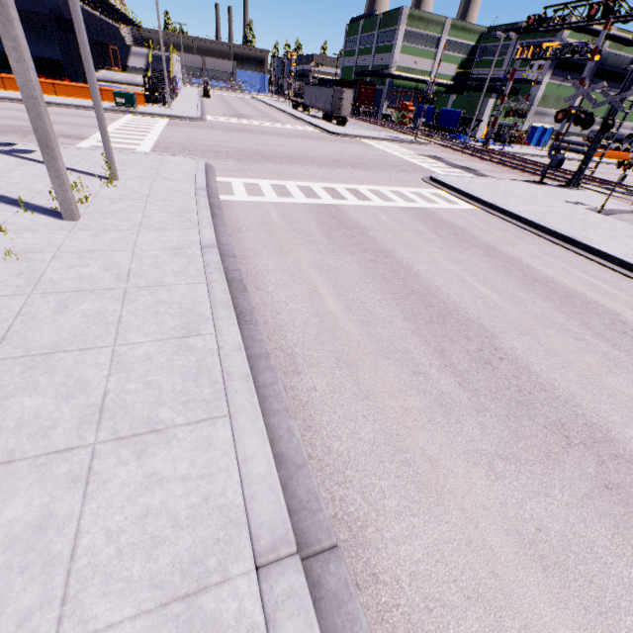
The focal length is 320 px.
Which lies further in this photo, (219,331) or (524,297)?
(524,297)

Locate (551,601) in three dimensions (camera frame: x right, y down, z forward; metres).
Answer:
(1.98, 2.40, 2.67)

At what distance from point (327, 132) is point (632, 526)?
3342 cm

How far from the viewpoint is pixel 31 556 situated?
229cm

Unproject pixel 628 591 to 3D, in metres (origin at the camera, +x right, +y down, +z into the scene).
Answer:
(2.75, 2.43, 2.79)

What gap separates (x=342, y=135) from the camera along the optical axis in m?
29.3

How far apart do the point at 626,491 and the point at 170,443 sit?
502 centimetres

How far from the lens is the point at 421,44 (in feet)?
172

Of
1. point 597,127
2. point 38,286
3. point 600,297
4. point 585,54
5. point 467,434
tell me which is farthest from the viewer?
point 597,127

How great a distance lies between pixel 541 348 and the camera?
564cm

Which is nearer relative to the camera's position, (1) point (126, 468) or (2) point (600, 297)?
(1) point (126, 468)

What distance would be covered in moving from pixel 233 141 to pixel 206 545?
21.8 meters

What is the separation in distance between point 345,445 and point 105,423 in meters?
2.53

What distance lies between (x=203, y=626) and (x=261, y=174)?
14283 millimetres

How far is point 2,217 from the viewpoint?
22.0 ft

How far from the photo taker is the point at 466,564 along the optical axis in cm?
281

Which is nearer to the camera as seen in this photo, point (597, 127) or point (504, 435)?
point (504, 435)

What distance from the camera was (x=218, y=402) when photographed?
11.7 ft

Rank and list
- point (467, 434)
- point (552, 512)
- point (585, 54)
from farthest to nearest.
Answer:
point (585, 54), point (467, 434), point (552, 512)

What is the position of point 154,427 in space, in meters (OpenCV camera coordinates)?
(-1.65, 1.13, 3.22)

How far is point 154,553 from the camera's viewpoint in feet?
7.85

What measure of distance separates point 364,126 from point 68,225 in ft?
145

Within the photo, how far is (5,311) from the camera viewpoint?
4.36 metres
